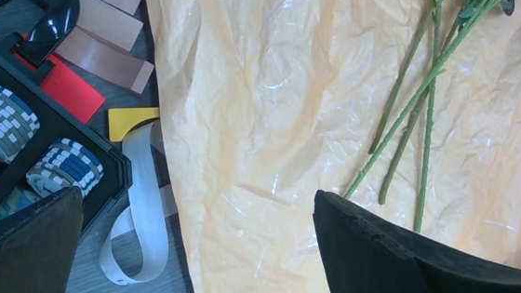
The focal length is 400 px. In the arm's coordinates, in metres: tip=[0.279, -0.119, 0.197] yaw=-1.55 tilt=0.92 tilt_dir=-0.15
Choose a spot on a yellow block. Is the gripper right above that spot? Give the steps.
Yellow block: at (126, 118)
Going straight down, the gripper lands at: (150, 175)
Offset right in the image ≈ -0.019 m
Offset up in the image ≈ 0.042 m
Image right, in the arm's axes = (cos(yaw), sin(yaw)) = (cos(-1.55), sin(-1.55)) = (0.021, -1.000)
Image up, in the arm's axes = (-sin(yaw), cos(yaw)) = (1.000, 0.021)
Move = offset right · image right + offset up · image up = -0.019 · (0.021, -1.000) + 0.042 · (1.000, 0.021) = (0.042, 0.020) m
Target = tip + move = (0.279, -0.119) + (0.042, 0.020) = (0.321, -0.099) m
Length of the move = √(0.042² + 0.020²) = 0.047 m
Lined up (within 0.02 m)? 0.047 ≥ 0.02, so no
